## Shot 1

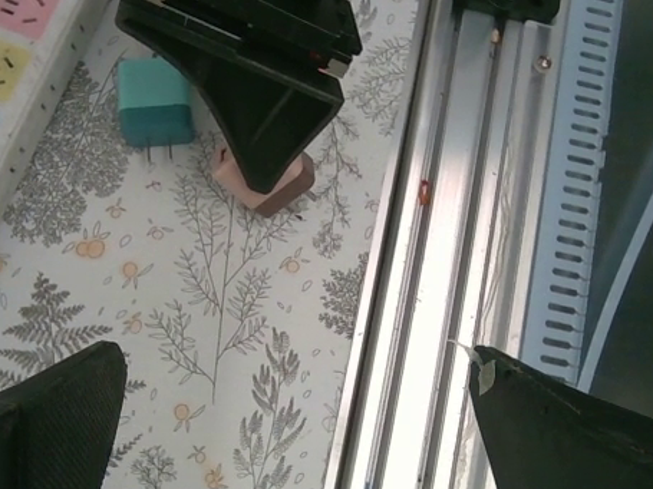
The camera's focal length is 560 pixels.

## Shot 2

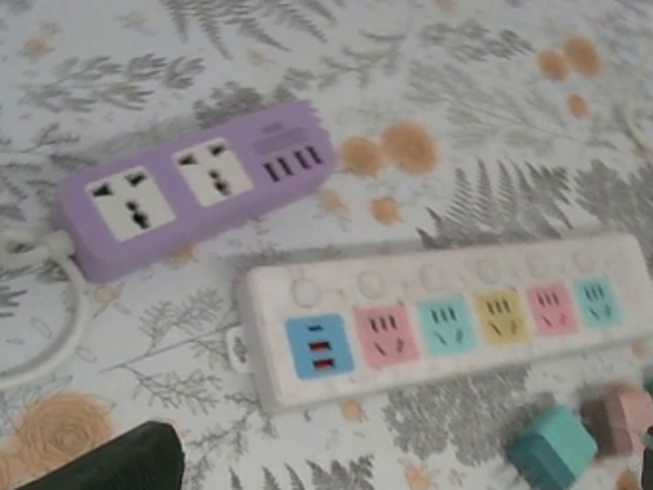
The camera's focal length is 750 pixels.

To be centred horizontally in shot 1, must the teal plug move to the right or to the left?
Right
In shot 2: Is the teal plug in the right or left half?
Right
